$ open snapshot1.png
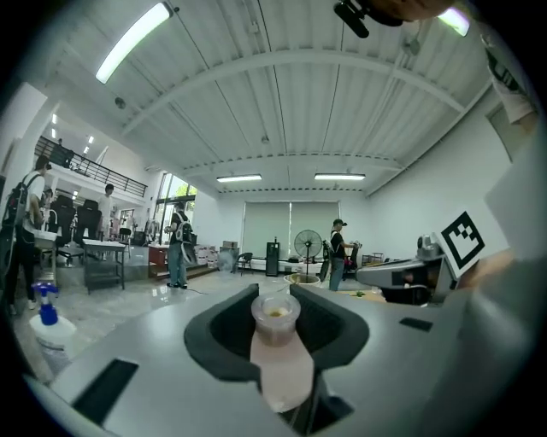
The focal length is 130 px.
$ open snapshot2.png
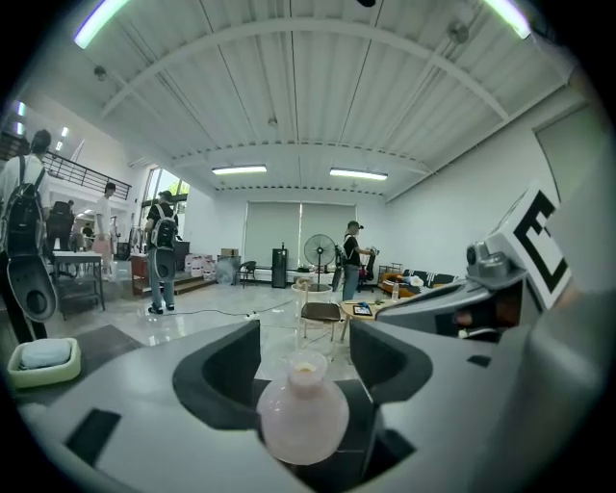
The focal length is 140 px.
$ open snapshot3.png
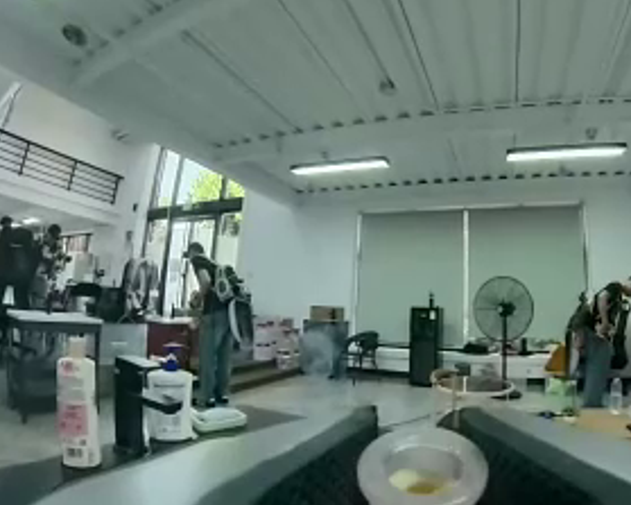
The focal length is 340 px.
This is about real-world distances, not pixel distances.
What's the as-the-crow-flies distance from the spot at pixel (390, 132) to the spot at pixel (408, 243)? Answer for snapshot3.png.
A straight line from the spot at pixel (390, 132) to the spot at pixel (408, 243) would be 2.57 meters long.
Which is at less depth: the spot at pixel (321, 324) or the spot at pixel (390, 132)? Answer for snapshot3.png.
The spot at pixel (321, 324) and the spot at pixel (390, 132) differ in depth, and the closer of them is the spot at pixel (390, 132).
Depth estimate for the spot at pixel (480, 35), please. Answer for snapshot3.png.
From the look of it, the spot at pixel (480, 35) is 2.07 meters from the camera.
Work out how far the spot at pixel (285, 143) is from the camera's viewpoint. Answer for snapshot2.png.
The distance from the camera to the spot at pixel (285, 143) is 2.52 meters.
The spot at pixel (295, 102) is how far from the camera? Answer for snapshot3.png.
The distance between the lens and the spot at pixel (295, 102) is 3.52 meters.
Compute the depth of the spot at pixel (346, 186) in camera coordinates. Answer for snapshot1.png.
The camera's distance to the spot at pixel (346, 186) comes out to 4.27 meters.
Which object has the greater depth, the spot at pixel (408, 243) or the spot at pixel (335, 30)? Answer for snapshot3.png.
Between the spot at pixel (408, 243) and the spot at pixel (335, 30), the more distant from the lens is the spot at pixel (408, 243).
